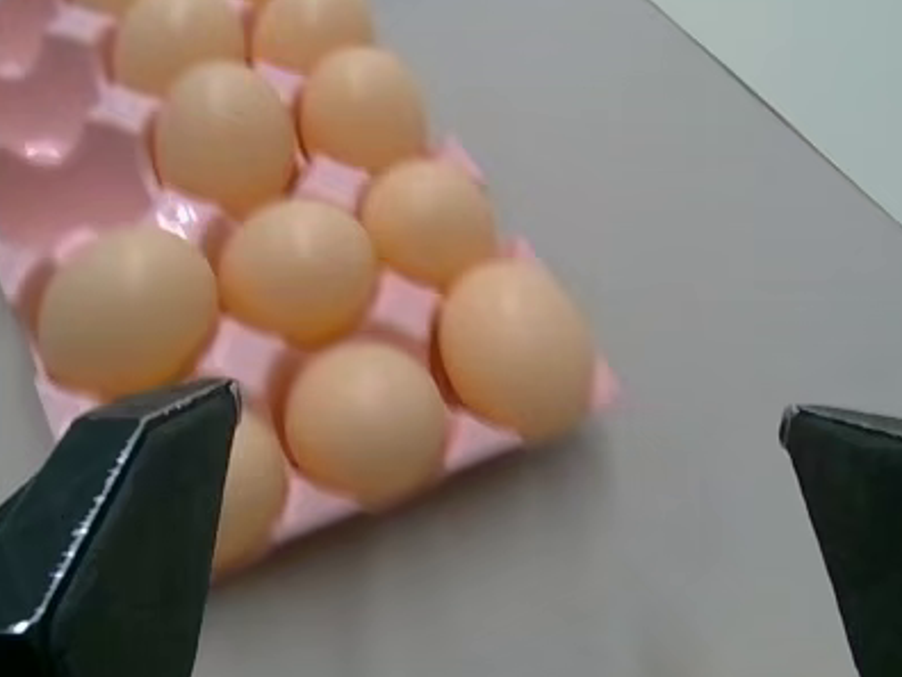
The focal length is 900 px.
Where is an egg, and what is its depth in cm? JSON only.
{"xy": [126, 311], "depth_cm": 21.2}
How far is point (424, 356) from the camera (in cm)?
23.5
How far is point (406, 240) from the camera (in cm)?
24.7
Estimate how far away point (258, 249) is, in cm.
23.1
